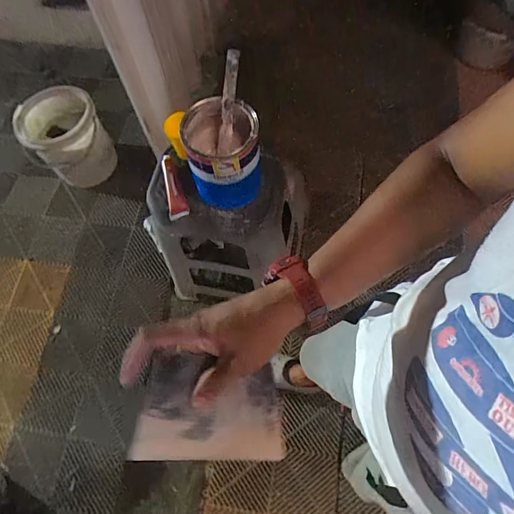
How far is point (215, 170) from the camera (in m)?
0.83
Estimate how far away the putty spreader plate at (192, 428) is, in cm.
39.0
